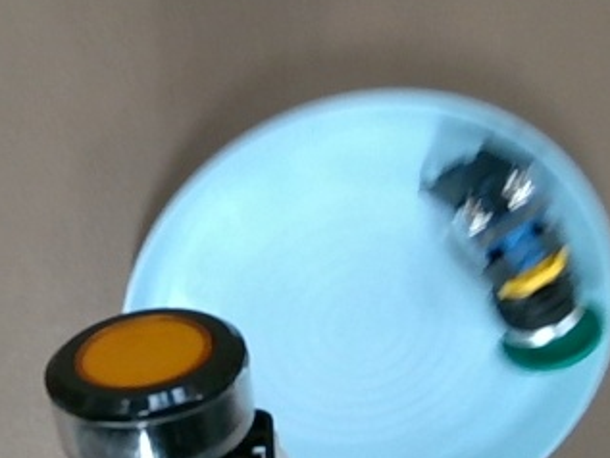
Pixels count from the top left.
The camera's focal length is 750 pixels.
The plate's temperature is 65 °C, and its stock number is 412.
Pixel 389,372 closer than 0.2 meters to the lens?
No.
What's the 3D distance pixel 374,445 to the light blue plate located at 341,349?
About 0.050 meters.
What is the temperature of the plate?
The plate's temperature is 65 °C.
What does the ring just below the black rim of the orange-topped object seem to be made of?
Shiny metal
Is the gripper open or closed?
Can't tell, no gripper is clearly visible
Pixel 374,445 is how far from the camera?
About 0.313 meters.
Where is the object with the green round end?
It is lying on the right side of the light blue plate.
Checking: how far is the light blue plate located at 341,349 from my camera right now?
About 0.293 meters.
